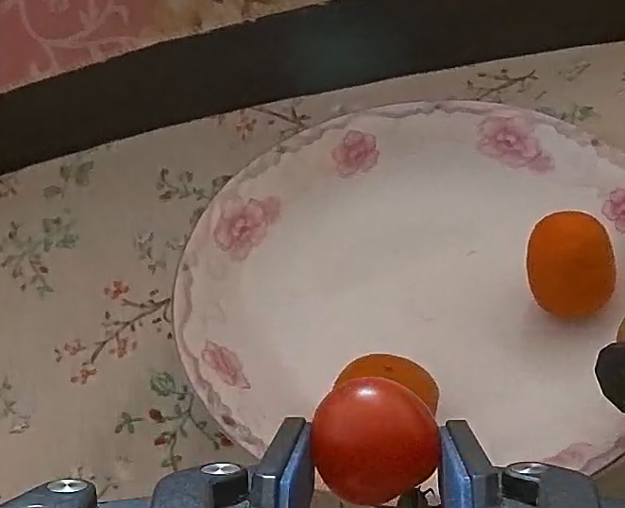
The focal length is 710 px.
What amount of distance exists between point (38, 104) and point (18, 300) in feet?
0.35

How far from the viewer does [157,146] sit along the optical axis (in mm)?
352

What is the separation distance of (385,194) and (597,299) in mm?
103

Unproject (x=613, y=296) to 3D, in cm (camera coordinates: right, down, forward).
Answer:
(10.6, 1.5, 23.4)

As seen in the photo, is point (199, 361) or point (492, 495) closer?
point (492, 495)

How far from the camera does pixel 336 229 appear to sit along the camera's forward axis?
0.924 feet

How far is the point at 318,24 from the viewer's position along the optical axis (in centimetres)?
34.1

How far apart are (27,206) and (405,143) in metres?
0.19

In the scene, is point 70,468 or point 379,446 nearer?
point 379,446

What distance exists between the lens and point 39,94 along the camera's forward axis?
33.3 centimetres

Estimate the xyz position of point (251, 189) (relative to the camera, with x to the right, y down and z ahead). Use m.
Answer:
(-0.024, -0.025, 0.277)

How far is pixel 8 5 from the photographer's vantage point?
310 mm

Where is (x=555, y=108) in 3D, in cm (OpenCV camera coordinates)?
(11.8, -7.2, 32.7)

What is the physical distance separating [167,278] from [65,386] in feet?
0.21

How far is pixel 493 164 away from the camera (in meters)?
0.29

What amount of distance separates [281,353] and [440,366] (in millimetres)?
55

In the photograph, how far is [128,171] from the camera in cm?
34.3

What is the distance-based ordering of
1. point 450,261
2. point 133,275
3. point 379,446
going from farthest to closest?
point 133,275 > point 450,261 > point 379,446

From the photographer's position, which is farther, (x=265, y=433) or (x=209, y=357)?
(x=209, y=357)

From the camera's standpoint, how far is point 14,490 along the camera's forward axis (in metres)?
0.22

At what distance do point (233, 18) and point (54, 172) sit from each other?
121mm

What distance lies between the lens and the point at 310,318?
0.26m

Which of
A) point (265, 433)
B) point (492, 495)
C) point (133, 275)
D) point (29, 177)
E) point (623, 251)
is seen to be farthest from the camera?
point (29, 177)
